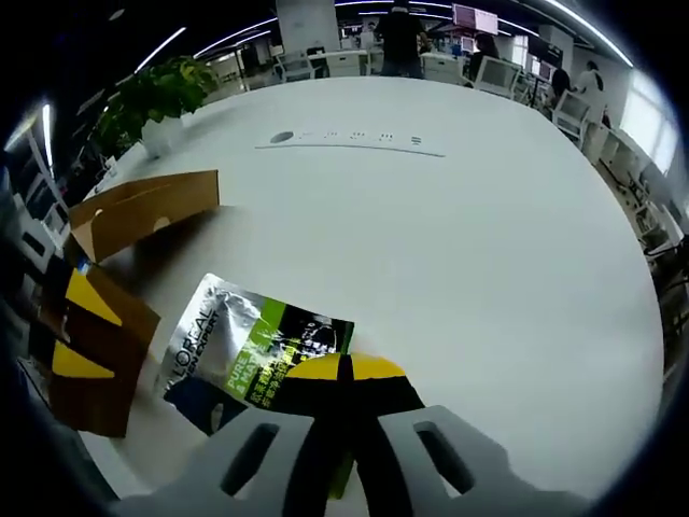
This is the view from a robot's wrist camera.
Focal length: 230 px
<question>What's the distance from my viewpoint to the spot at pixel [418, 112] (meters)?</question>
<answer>about 0.359 meters</answer>
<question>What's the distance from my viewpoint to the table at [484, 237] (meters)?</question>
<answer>about 0.173 meters</answer>
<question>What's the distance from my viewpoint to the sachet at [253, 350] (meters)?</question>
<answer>about 0.134 meters</answer>
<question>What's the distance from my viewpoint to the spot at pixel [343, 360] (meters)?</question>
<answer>about 0.094 meters</answer>
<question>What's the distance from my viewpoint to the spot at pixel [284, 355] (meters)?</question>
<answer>about 0.131 meters</answer>
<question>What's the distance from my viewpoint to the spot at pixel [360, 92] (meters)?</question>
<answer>about 0.480 meters</answer>
